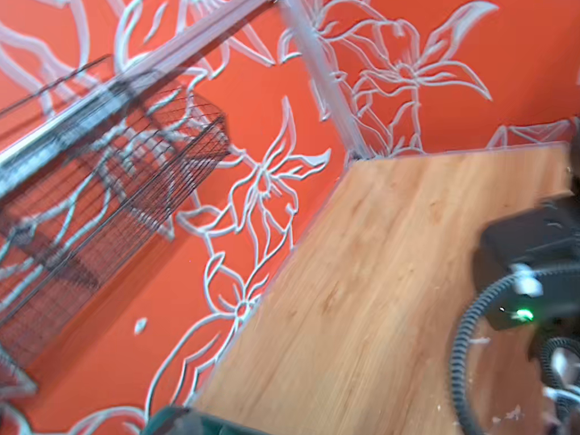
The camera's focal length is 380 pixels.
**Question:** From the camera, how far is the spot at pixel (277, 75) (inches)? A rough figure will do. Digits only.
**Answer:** 32

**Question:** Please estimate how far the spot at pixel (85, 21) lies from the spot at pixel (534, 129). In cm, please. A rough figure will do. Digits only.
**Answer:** 75

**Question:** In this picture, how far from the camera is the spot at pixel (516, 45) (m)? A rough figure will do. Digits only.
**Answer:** 0.59

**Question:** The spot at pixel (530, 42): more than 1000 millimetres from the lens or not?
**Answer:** no

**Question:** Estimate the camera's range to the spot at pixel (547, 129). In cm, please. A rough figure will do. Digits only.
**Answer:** 65

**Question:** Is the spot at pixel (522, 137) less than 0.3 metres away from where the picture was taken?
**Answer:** no

